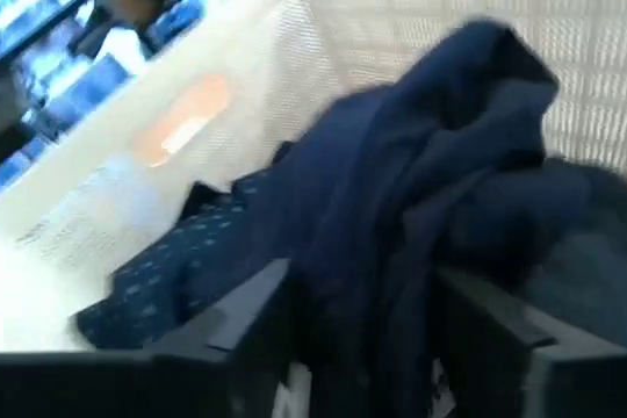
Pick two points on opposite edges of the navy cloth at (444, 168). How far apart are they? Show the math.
Actual span ≈ 9.3 cm
Edge pixels: (302, 350), (533, 56)
Span in the image = sqrt((533 - 302)^2 + (350 - 56)^2) = 374 px
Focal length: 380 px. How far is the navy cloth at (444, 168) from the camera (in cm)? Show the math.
Distance from the camera = focal length * actual span / span in the image = 380 * 9.3 / 374 = 9.4 cm
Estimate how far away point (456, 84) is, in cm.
9.1
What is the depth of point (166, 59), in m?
0.248
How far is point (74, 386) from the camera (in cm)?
3.4
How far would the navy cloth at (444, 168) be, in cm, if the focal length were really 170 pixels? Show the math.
Distance from the camera = focal length * actual span / span in the image = 170 * 9.3 / 374 = 4.2 cm
